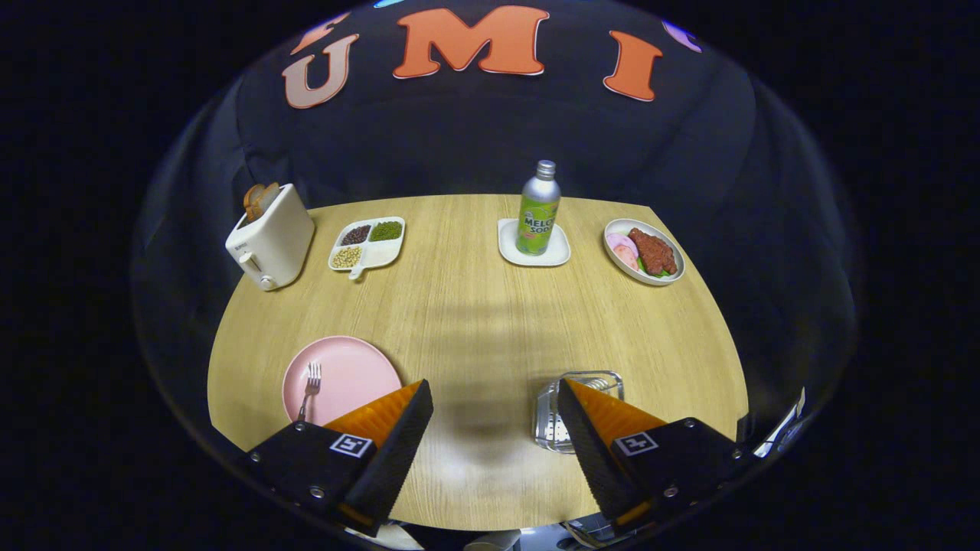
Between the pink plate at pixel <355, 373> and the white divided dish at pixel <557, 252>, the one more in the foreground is the pink plate.
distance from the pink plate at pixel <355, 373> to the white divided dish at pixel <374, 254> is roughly 25.3 cm
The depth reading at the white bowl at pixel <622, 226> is 50.4 cm.
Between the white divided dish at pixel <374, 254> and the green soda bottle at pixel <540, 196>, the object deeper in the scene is the white divided dish.
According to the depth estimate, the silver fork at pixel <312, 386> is 26.1 cm from the camera.
